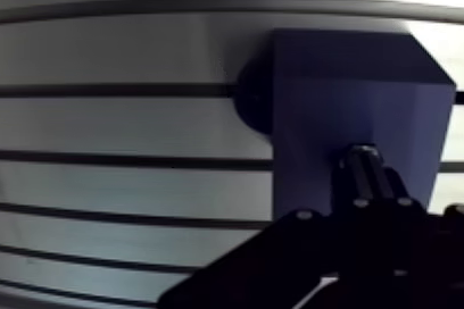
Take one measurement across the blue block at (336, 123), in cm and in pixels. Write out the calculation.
Real size ~ 7.3 cm
Opposite edges: (273, 124), (447, 122)
Size in pixels = sqrt((447 - 273)**2 + (124 - 122)**2) = 174 px
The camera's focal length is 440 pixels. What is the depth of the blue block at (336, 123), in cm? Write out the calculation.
Distance from the camera = focal length * real size / size in pixels = 440 * 7.3 / 174 = 18.5 cm
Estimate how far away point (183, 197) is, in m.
0.28
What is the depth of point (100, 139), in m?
0.26
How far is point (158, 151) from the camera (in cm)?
26.4
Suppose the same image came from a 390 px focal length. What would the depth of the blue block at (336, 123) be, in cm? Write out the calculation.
Distance from the camera = focal length * real size / size in pixels = 390 * 7.3 / 174 = 16.4 cm
